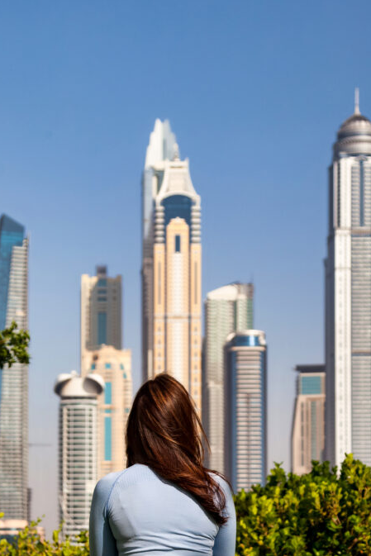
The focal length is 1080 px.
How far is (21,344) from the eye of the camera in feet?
33.9

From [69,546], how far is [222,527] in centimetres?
444

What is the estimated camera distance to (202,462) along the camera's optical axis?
3616 millimetres

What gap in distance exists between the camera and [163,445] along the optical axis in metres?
3.56

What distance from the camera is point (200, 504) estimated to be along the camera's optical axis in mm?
3617

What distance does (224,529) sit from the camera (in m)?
3.71

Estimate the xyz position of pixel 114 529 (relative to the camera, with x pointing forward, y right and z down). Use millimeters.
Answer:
(3580, -233, 823)

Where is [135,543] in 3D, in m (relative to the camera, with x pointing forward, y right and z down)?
(3.55, -0.16, 0.86)

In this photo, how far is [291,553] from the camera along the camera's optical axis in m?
7.24

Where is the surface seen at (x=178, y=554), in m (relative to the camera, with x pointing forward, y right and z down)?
(3.56, -0.03, 0.90)

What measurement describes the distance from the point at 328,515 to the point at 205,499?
3.89 m

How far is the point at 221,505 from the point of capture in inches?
144

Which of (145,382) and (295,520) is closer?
(145,382)

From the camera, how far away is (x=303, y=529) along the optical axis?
730 centimetres

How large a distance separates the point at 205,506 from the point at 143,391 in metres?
0.43

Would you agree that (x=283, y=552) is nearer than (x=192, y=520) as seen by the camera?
No

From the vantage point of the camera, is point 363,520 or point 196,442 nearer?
point 196,442

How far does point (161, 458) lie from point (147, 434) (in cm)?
9

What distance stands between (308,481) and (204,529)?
4.05 metres

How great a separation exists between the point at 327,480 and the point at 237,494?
638 mm

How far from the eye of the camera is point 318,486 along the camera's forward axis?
7330 millimetres
